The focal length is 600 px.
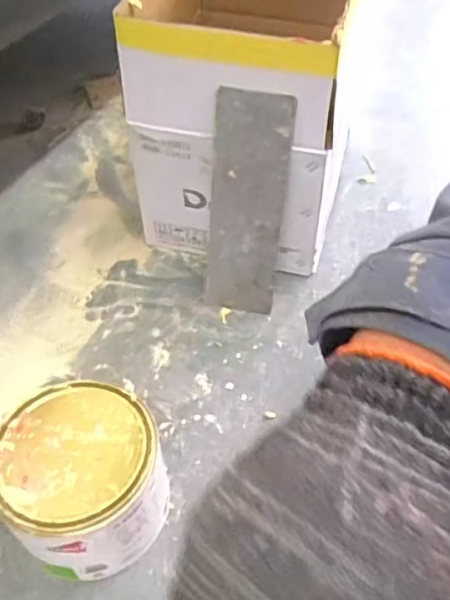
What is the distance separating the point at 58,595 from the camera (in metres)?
0.636

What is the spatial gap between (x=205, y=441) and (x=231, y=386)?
0.265 ft

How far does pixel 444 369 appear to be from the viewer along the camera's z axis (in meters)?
0.193

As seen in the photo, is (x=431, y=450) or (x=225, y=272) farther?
(x=225, y=272)

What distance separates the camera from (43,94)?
1.261 metres

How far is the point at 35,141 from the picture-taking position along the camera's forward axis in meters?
1.177

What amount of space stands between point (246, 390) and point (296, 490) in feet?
2.022

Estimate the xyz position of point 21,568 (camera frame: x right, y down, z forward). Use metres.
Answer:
(-0.212, 0.281, 0.652)

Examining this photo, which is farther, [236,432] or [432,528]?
[236,432]

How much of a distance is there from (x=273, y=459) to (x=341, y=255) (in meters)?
0.776

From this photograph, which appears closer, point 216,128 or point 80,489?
point 80,489

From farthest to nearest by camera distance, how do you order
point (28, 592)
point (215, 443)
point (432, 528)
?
point (215, 443) → point (28, 592) → point (432, 528)

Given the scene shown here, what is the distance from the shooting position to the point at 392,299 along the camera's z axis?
0.711 feet

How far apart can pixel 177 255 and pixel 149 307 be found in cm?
10.7

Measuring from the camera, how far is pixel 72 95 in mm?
1302

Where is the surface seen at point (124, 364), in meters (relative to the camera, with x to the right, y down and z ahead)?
(-0.135, 0.087, 0.831)

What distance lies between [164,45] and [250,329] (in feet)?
1.263

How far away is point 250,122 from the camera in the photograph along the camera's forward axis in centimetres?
73.4

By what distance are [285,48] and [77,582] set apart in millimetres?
624

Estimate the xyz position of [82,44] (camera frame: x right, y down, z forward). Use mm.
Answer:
(-274, -492, 1167)

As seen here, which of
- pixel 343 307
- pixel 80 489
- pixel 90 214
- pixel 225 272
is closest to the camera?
pixel 343 307

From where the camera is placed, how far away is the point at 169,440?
75.1cm

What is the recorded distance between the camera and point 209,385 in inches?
31.26
